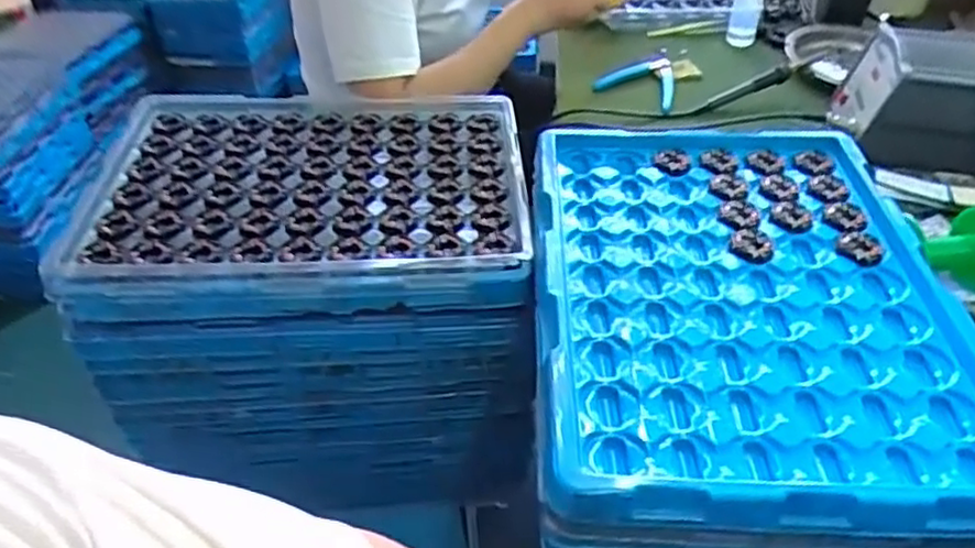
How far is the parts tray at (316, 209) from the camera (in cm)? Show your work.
Opposite edges: (40, 262), (527, 237)
Actual span parallel to the image plane: about 43.8 cm
Span in pixels = sqrt((527 - 40)^2 + (262 - 237)^2) = 488 px
Focal length: about 740 px
Depth = focal length * actual span / span in pixels = 740 * 43.8 / 488 = 66.4 cm
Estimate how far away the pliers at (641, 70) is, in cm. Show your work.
Opposite edges: (592, 89), (701, 73)
Actual span parallel to the image plane: about 13.2 cm
Span in pixels = sqrt((701 - 592)^2 + (89 - 73)^2) = 110 px
Depth = focal length * actual span / span in pixels = 740 * 13.2 / 110 = 88.8 cm
